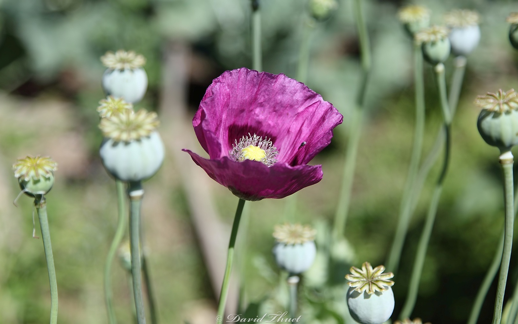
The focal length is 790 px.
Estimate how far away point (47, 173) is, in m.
0.448
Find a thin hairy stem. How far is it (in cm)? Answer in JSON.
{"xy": [229, 262], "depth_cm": 46.0}
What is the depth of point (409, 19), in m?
0.643
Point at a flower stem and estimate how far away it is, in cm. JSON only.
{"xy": [432, 202], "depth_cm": 57.4}
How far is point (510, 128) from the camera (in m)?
0.438
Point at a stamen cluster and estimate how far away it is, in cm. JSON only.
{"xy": [257, 143], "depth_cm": 55.4}
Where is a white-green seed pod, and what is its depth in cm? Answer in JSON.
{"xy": [131, 145], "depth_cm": 40.8}
